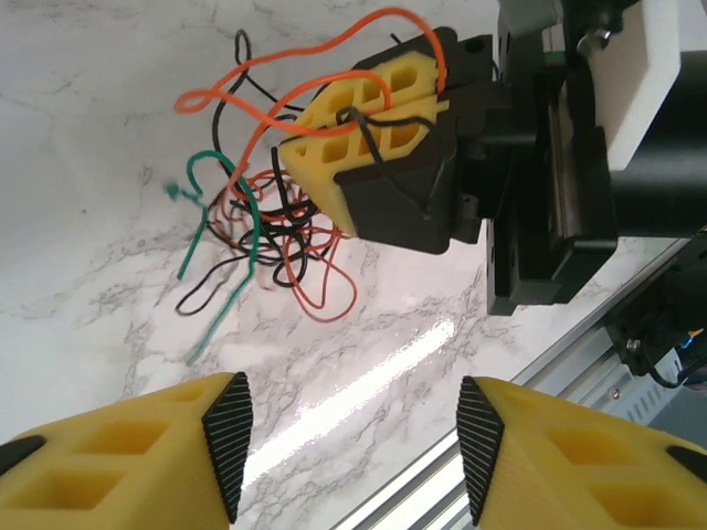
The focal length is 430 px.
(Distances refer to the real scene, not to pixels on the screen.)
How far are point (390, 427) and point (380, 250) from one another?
135 millimetres

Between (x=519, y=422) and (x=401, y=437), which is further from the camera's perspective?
(x=401, y=437)

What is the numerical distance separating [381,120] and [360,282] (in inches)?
7.98

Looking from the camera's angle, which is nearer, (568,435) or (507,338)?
(568,435)

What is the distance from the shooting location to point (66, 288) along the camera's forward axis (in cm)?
25.9

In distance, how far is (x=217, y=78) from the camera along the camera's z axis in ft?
0.983

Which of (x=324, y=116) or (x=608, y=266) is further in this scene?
(x=608, y=266)

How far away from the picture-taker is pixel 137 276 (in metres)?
0.273

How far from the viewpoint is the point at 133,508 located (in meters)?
0.052

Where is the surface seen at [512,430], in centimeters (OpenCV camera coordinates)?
(2.6, 2.7, 6.9)

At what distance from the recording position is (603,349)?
16.08 inches

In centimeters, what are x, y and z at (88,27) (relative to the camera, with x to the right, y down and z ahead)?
(-16.9, -15.2, 27.4)

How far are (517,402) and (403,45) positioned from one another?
11.7 cm

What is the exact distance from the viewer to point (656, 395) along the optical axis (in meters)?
0.429

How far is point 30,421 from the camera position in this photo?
247 millimetres

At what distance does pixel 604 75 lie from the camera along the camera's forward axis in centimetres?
10.6

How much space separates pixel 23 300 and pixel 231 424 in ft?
0.774

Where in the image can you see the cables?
[281, 215]
